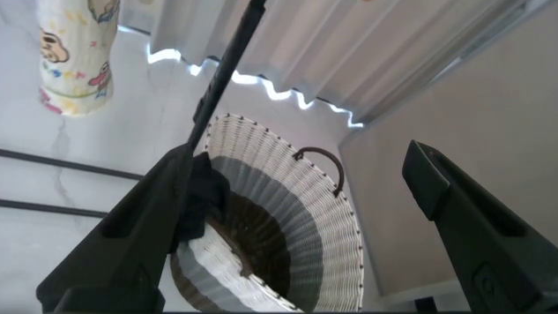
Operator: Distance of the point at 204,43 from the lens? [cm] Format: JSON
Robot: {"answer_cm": 119.9}
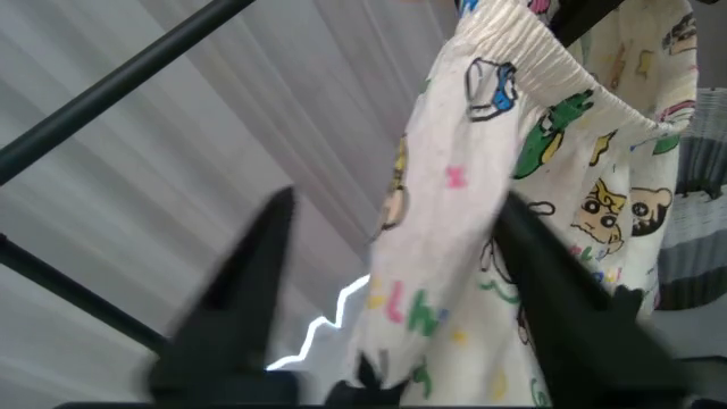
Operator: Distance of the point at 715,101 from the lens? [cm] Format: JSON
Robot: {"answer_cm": 81.7}
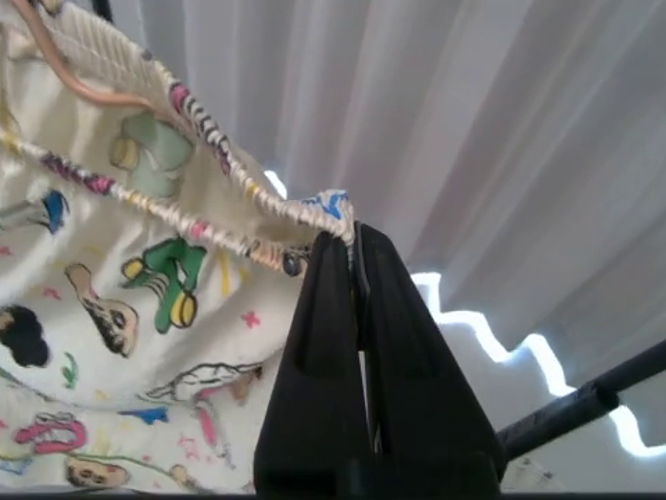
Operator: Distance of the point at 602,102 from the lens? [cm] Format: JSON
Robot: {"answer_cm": 91.4}
